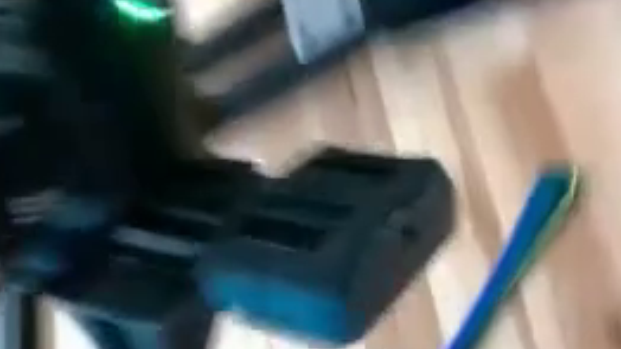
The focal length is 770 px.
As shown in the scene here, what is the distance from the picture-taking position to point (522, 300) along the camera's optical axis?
387 millimetres

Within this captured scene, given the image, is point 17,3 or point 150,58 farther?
point 150,58

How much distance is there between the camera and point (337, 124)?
501 mm

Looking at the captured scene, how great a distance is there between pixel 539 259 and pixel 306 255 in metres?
0.261

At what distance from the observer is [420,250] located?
16.5cm

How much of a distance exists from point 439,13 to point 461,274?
0.545ft

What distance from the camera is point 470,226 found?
419mm

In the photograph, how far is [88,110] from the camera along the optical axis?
0.551 ft

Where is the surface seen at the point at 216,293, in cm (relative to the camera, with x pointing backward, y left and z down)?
(-17.0, 2.1, 2.7)

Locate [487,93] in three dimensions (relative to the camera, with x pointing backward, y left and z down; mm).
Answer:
(-447, -97, -44)

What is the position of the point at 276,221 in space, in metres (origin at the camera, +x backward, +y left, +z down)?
(-0.167, 0.008, 0.010)

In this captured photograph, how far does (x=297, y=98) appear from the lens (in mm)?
531

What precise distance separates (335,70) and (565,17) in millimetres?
147

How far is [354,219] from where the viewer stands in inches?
6.19

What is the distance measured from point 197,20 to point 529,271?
0.338 meters

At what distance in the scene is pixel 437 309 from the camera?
410mm

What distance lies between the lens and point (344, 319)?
0.150m

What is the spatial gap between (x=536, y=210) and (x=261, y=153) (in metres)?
0.200

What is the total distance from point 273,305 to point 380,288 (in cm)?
2.2
